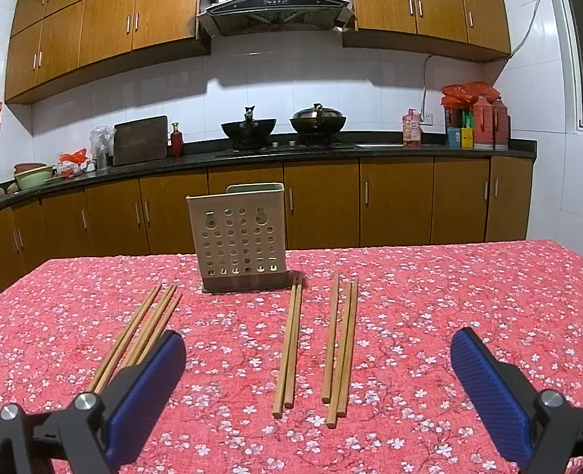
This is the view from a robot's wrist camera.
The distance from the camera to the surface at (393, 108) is 1993 mm.
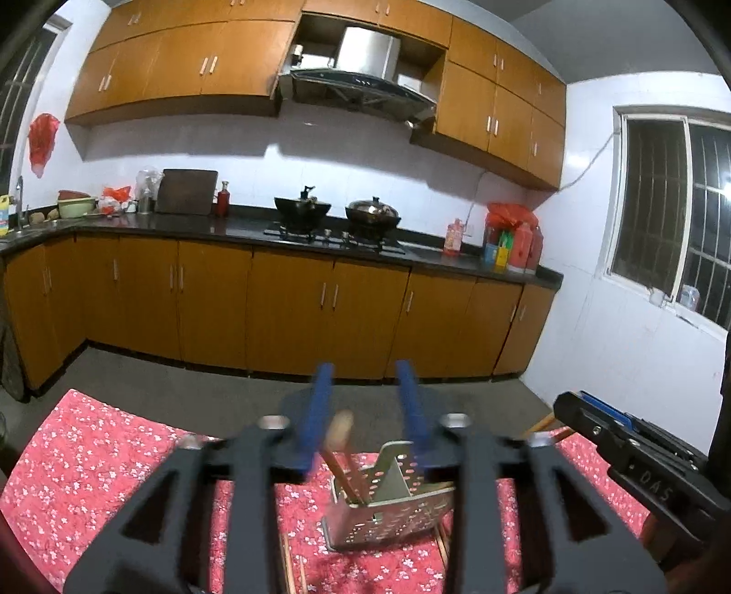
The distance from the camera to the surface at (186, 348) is 1259 mm.
